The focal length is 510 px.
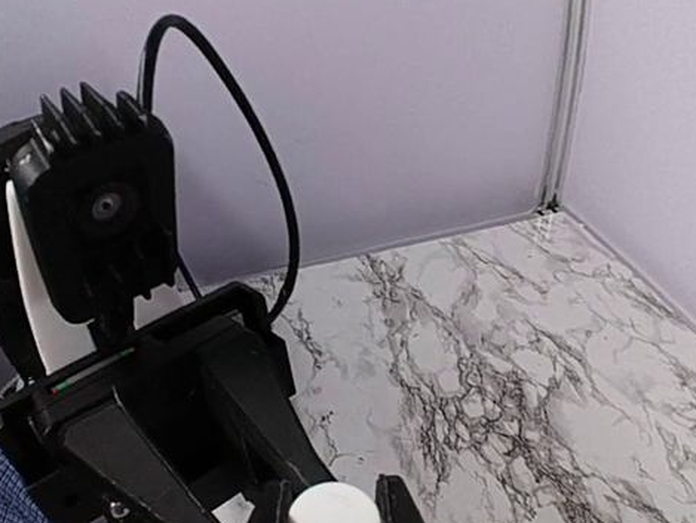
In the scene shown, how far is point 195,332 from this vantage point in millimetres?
153

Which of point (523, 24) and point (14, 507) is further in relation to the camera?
point (523, 24)

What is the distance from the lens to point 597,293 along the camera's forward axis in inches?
25.15

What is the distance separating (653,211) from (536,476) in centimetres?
43.5

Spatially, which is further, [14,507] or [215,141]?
[215,141]

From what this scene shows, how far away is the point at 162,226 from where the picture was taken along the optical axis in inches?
4.60

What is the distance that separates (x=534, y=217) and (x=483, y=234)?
0.109m

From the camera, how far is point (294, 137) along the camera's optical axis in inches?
26.30

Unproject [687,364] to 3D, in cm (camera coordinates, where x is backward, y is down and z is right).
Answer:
(-52.6, 12.9, 41.8)

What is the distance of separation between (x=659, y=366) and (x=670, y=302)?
149 mm

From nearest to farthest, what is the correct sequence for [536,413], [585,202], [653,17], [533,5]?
1. [536,413]
2. [653,17]
3. [533,5]
4. [585,202]

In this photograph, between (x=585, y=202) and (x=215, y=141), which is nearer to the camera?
(x=215, y=141)

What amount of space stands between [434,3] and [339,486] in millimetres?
674

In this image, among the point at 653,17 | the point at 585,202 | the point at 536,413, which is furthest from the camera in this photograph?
the point at 585,202

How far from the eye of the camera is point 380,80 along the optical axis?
0.664m

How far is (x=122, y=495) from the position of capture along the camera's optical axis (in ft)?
0.352

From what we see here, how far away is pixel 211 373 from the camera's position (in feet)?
0.453

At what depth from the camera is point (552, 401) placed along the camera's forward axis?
1.654 ft

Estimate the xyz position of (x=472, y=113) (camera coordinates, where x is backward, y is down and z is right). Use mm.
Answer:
(-740, -222, 191)

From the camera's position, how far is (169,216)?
11.7 cm

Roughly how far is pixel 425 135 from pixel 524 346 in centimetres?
34.0

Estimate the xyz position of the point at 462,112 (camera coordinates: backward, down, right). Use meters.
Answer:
(-0.732, -0.222, 0.172)

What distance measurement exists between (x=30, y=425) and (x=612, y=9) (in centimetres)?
81.6
